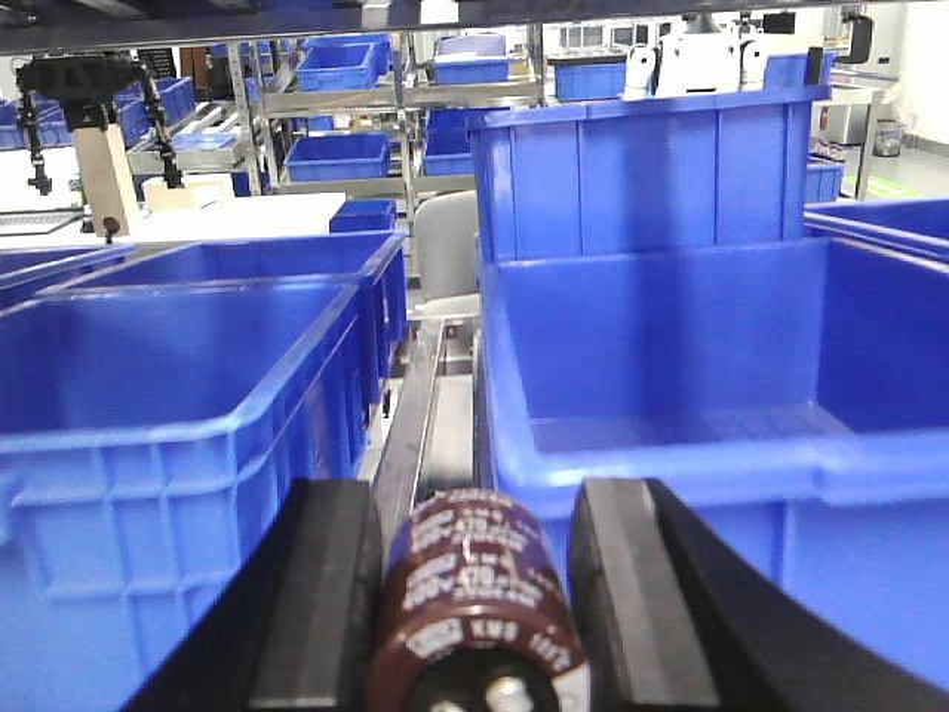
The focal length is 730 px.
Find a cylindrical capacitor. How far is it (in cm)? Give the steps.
Location: (479, 573)
Edges: (383, 599), (565, 599)
Size in pixels = 565 − 383 = 182 px
Actual size ≈ 2.6 cm
Depth = focal length × actual size ÷ size in pixels = 730 × 2.6 ÷ 182 = 10.4 cm
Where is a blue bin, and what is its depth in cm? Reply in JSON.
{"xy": [666, 343], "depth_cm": 69.8}
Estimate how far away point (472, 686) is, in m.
0.094
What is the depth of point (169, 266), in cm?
104.2
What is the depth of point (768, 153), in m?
0.685
